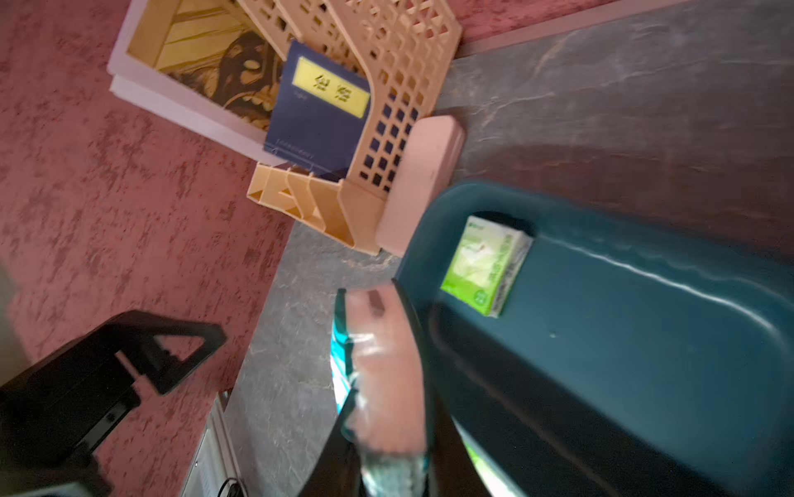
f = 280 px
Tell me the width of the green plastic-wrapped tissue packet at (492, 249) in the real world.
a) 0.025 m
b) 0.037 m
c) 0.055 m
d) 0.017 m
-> c
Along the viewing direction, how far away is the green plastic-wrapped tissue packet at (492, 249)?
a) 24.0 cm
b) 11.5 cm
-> a
